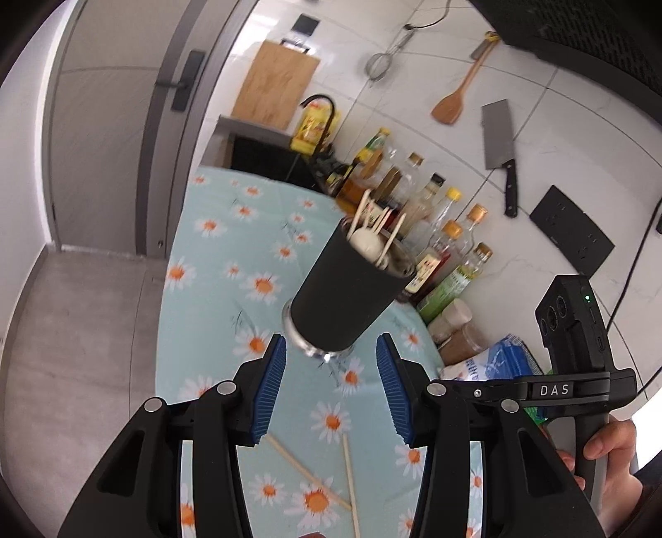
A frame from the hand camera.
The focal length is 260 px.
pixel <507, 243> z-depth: 418 mm
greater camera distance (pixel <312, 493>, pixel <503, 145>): pixel <503, 145>
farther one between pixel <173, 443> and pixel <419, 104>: pixel <419, 104>
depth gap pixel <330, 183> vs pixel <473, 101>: 392 mm
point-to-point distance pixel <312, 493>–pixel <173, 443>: 219 mm
